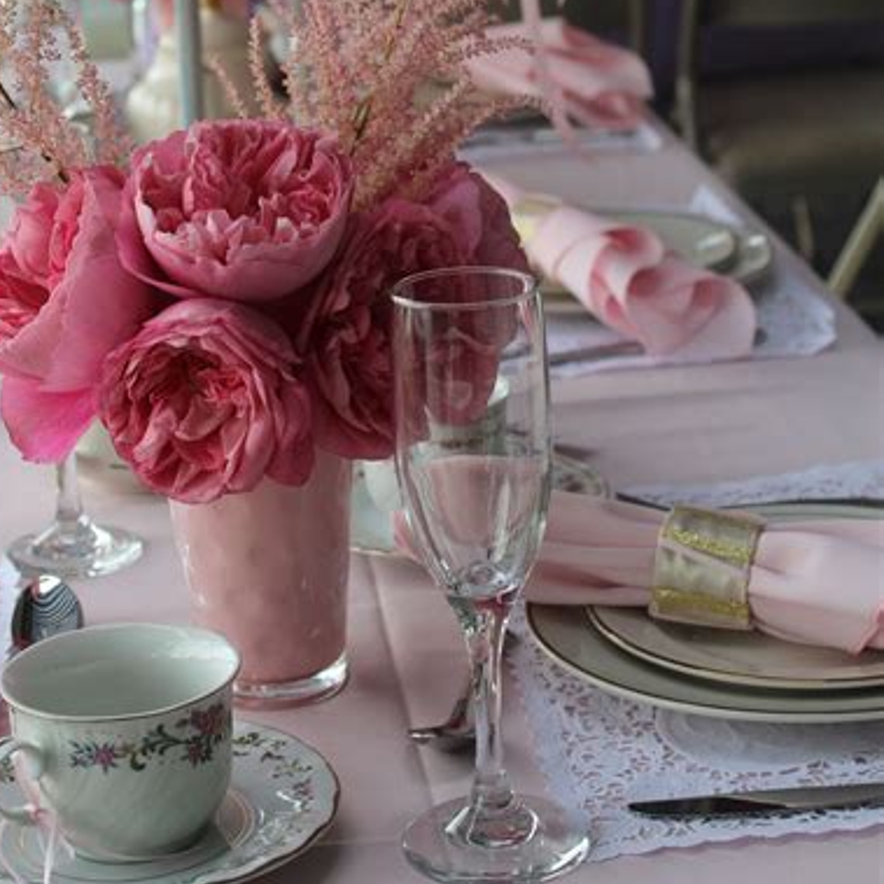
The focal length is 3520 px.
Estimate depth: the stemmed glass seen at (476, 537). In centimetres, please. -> 125.0 cm
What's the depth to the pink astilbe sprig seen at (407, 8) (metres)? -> 1.375 m
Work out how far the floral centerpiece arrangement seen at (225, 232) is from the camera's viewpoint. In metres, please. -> 1.299 m
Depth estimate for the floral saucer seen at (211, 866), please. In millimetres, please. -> 1232 mm
